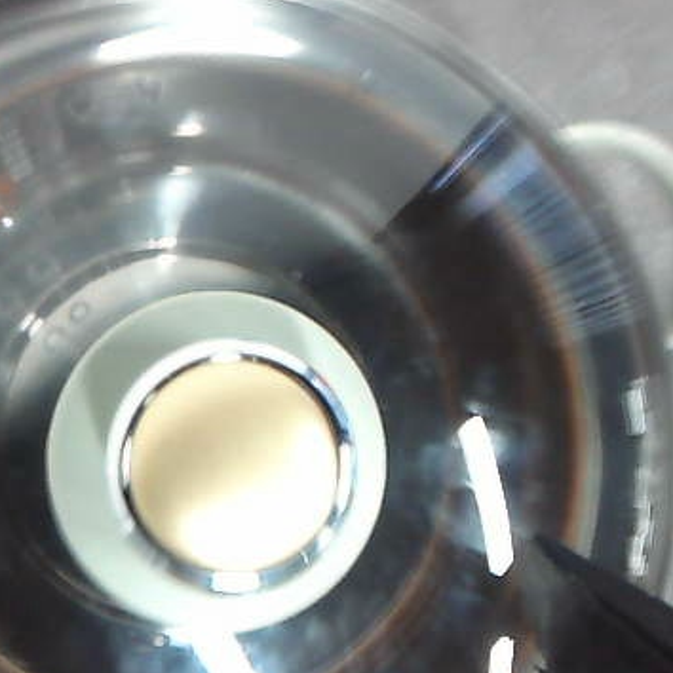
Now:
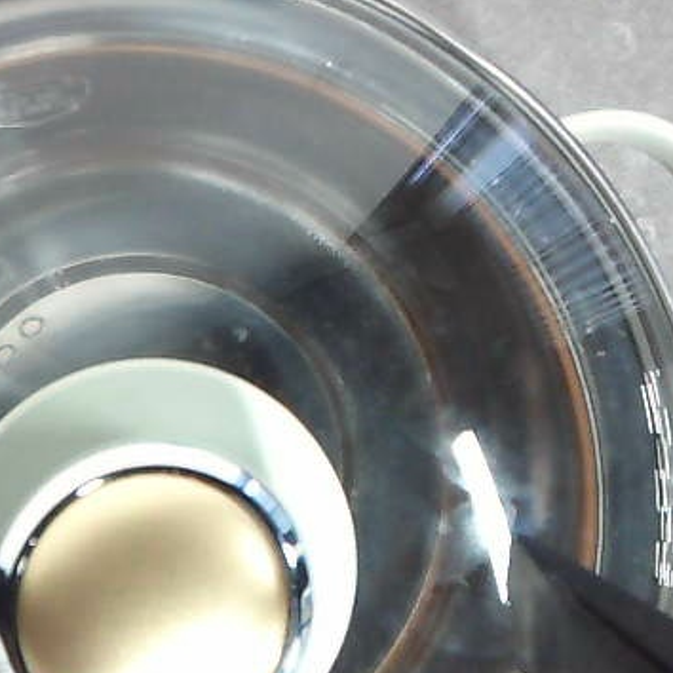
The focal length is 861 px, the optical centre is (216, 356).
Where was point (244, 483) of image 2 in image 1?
[304, 373]
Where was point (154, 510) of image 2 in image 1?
[236, 386]
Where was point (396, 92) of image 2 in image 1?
[422, 98]
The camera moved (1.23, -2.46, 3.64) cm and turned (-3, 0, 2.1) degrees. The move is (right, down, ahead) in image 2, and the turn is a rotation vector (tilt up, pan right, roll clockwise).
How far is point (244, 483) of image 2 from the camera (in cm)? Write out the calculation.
Match in image 1: (304, 373)
Lens distortion: small
With the camera's turn undone = (304, 373) rotated by (3, 0, -2.1) degrees = (304, 325)
Parallax in y = 325 - 483 = -158 px
Pixels from centre = 325 - 356 = -31 px
Depth = (focal length × move down - pixels from centre × move ahead) / parallax = (861 × (-2.46) - (-31) × 3.64) / (-158) = (-2118.06 - (-112.84)) / (-158) = -2005.22 / (-158) = 12.7 cm
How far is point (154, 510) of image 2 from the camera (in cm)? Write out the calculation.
Match in image 1: (236, 386)
Lens distortion: small
With the camera's turn undone = (236, 386) rotated by (3, 0, -2.1) degrees = (236, 340)
Parallax in y = 340 - 510 = -170 px
Pixels from centre = 340 - 356 = -16 px
Depth = (focal length × move down - pixels from centre × move ahead) / parallax = (861 × (-2.46) - (-16) × 3.64) / (-170) = (-2118.06 - (-58.24)) / (-170) = -2059.82 / (-170) = 12.1 cm
